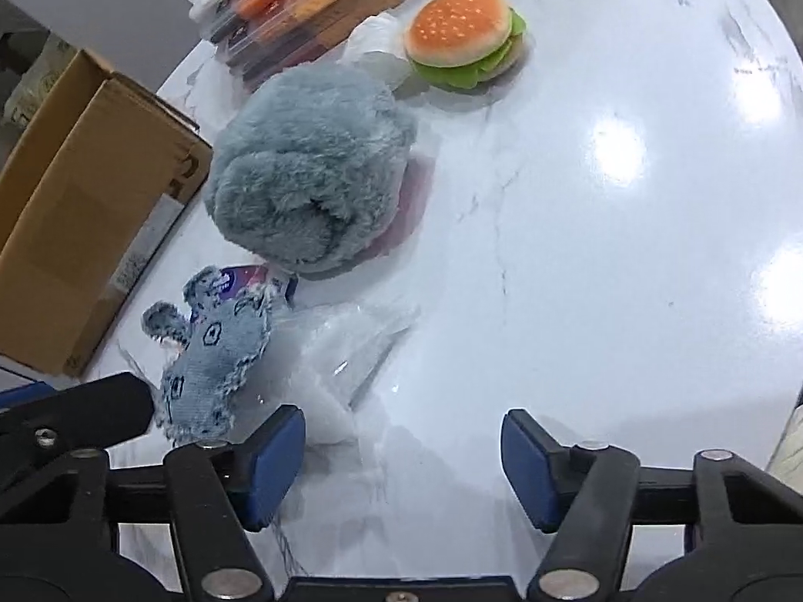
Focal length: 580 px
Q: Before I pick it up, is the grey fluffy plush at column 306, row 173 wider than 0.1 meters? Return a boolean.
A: false
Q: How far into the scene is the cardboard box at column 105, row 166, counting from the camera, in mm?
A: about 313 millimeters
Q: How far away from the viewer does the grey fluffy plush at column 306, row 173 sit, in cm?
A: about 20.7 centimeters
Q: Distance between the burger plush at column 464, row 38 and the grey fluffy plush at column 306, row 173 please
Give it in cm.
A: about 9.7 centimeters
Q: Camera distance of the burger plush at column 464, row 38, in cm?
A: about 23.7 centimeters
